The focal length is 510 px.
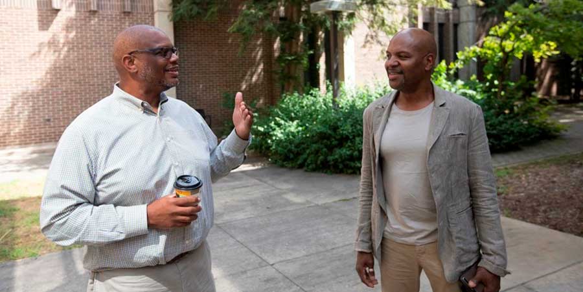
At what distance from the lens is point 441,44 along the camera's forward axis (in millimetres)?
22406

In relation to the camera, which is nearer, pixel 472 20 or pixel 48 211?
pixel 48 211

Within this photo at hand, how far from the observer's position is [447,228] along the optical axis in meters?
2.42

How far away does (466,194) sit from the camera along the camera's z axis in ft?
8.11

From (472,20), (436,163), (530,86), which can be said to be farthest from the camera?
(472,20)

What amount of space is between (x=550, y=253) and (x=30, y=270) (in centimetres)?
507

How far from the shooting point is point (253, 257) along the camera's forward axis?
5191 millimetres

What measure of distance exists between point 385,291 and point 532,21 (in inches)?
292

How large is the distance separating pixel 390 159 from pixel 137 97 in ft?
4.08

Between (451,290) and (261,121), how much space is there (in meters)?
9.22

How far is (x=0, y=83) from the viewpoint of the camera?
507 inches

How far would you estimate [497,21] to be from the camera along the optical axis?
23656 mm

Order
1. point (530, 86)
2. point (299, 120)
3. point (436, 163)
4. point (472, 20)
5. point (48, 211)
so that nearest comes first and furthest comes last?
point (48, 211) → point (436, 163) → point (299, 120) → point (530, 86) → point (472, 20)

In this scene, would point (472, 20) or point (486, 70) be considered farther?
point (472, 20)

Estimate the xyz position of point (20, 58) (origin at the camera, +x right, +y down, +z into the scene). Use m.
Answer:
(-6.85, -2.20, 13.00)

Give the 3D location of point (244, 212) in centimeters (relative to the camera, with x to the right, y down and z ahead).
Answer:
(-64, 90, 696)

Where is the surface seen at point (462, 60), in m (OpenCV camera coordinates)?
(4.27, -2.13, 12.87)

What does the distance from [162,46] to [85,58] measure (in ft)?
41.7

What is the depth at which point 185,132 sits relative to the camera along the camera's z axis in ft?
7.79

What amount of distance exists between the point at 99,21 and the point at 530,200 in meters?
11.5

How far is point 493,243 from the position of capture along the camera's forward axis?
2.41 meters

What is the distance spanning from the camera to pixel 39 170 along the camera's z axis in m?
10.4

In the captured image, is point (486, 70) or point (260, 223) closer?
point (260, 223)
